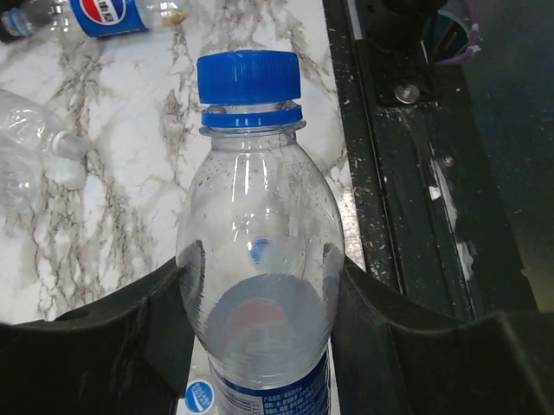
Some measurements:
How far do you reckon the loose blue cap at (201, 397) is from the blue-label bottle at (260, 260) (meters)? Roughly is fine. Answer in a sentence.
The estimated distance from the blue-label bottle at (260, 260) to the loose blue cap at (201, 397) is 0.26 m.

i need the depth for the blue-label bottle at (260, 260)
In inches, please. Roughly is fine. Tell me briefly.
The blue-label bottle at (260, 260) sits 4 in from the camera.

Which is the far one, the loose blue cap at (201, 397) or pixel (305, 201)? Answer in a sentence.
Of the loose blue cap at (201, 397) and pixel (305, 201), the more remote from the camera is the loose blue cap at (201, 397).

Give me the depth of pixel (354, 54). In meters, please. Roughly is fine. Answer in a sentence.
From where the picture was taken, pixel (354, 54) is about 0.45 m away.

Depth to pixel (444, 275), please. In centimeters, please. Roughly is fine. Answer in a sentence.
In this image, the depth of pixel (444, 275) is roughly 34 cm.

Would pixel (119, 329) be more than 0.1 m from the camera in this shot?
nope

